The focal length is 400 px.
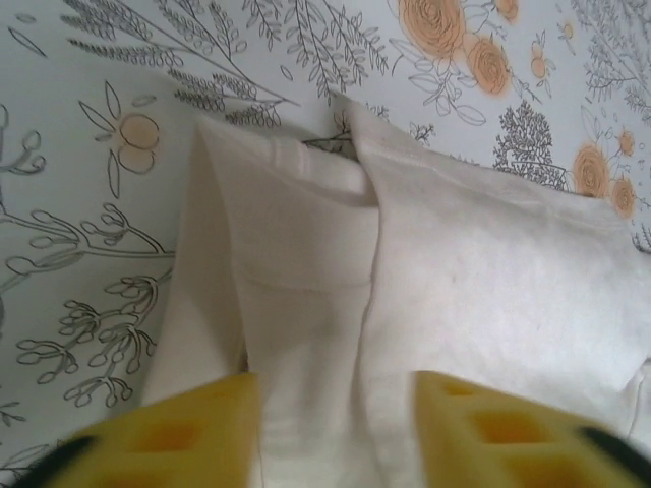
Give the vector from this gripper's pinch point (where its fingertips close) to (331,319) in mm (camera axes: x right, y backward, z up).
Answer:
(-1, -16, 14)

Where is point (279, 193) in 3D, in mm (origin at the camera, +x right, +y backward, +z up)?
(-13, -106, 14)

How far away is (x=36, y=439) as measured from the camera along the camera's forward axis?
101 mm

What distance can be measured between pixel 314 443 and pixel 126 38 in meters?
0.129

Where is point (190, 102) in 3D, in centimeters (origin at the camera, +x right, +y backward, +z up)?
(-4.3, -12.3, 4.4)

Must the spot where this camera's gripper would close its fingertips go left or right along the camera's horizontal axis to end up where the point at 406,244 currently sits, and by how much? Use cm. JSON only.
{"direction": "right", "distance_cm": 2.2}

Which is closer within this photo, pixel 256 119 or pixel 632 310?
pixel 256 119

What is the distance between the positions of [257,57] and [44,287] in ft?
0.314

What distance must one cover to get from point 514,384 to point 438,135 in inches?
4.33

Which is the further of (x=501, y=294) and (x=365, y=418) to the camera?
(x=501, y=294)

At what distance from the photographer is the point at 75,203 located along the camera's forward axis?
0.107m

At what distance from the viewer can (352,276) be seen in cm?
11.1

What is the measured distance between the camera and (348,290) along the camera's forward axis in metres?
0.111

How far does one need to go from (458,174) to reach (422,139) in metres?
0.022

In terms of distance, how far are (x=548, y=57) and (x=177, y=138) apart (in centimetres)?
21.2

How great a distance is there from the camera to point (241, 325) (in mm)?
110

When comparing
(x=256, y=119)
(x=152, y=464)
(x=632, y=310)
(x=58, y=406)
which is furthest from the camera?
(x=632, y=310)

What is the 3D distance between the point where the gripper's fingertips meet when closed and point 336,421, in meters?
0.025

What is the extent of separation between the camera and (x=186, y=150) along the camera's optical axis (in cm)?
12.2

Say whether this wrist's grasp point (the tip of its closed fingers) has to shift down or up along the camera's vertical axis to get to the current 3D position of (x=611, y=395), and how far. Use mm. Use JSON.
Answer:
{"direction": "down", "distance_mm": 41}

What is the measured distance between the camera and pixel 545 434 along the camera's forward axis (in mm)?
64

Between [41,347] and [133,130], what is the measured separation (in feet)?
0.210

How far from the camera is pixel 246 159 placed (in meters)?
0.106

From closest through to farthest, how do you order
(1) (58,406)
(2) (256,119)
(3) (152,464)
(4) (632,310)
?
(3) (152,464) < (1) (58,406) < (2) (256,119) < (4) (632,310)

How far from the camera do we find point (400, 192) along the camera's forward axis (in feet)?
0.421

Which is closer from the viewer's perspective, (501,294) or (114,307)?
(114,307)

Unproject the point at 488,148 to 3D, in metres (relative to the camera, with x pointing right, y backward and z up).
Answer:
(0.079, -0.194, 0.047)
